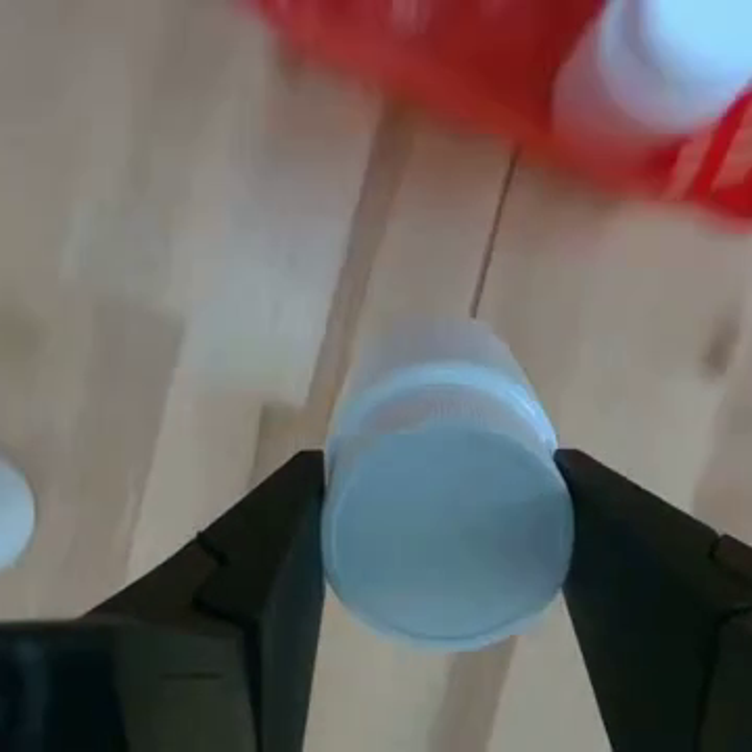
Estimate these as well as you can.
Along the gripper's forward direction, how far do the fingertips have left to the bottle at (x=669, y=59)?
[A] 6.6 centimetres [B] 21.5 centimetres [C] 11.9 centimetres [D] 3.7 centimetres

[A] 6.6 centimetres

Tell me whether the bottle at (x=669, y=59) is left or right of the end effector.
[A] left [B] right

[B] right

